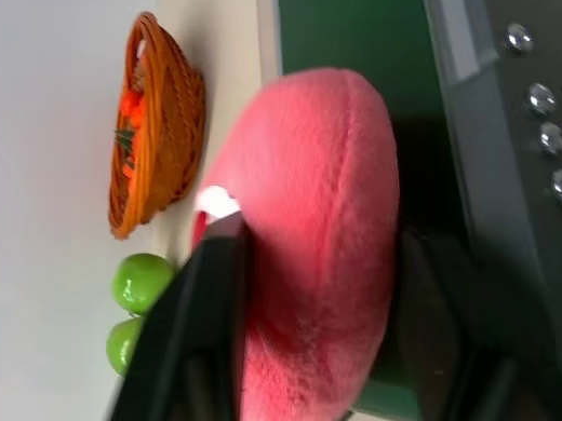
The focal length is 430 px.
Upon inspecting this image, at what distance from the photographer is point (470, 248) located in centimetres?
9.1

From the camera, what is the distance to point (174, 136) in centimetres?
41.6

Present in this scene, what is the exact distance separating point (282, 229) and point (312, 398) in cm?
3.5

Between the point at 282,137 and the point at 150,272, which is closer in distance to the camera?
the point at 282,137

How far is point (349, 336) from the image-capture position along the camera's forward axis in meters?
0.087

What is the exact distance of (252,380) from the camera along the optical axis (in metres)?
0.093

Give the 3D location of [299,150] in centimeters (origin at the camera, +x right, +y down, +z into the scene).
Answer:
(0.4, -1.2, 8.8)

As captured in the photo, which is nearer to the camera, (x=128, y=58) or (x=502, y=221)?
(x=502, y=221)

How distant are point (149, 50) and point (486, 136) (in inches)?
14.96

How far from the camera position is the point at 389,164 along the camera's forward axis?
95 millimetres

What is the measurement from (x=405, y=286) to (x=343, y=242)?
1.8 cm

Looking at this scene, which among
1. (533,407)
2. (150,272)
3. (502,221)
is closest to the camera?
(533,407)

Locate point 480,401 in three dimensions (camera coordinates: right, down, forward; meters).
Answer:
(0.036, 0.034, 0.077)

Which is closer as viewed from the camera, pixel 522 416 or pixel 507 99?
pixel 522 416

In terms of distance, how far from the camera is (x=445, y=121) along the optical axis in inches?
4.20

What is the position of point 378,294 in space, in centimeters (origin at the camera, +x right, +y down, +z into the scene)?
(2.0, 1.7, 8.9)

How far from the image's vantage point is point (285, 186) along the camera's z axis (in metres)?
0.088

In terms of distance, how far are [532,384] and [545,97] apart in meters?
0.066

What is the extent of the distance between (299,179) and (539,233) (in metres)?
0.049

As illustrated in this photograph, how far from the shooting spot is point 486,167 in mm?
93

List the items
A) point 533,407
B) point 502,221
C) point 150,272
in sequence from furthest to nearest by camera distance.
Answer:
point 150,272 > point 502,221 > point 533,407

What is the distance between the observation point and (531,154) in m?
0.092
